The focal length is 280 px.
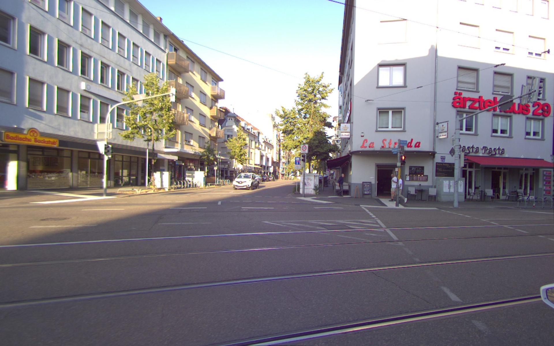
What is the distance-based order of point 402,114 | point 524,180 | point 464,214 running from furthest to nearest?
point 524,180 → point 402,114 → point 464,214

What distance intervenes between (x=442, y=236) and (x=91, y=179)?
78.9ft

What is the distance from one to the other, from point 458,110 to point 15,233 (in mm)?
24939

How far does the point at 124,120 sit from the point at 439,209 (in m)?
22.0

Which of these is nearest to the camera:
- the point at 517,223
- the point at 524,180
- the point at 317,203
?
the point at 517,223

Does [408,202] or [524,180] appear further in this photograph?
[524,180]

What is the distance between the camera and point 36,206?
11.6m

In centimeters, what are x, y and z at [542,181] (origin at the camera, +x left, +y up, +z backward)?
(-2135, -52, -2299)

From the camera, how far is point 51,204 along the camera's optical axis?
12.0m

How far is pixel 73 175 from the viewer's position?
20435 millimetres

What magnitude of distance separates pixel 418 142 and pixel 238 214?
1581cm

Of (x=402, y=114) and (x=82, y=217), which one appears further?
(x=402, y=114)

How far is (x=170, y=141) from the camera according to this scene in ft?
108

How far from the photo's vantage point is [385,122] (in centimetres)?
2122

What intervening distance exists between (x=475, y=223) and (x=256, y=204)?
8.56 meters

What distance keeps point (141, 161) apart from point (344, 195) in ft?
69.8

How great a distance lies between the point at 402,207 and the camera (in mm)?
14415

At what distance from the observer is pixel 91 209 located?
422 inches

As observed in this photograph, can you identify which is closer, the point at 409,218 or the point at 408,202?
the point at 409,218

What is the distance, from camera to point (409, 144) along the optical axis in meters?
18.9

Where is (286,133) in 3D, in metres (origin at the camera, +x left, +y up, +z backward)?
(-0.70, 3.78, -26.76)

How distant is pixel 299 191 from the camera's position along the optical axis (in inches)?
915

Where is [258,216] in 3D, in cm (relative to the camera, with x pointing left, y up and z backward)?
(70, -134, -955)
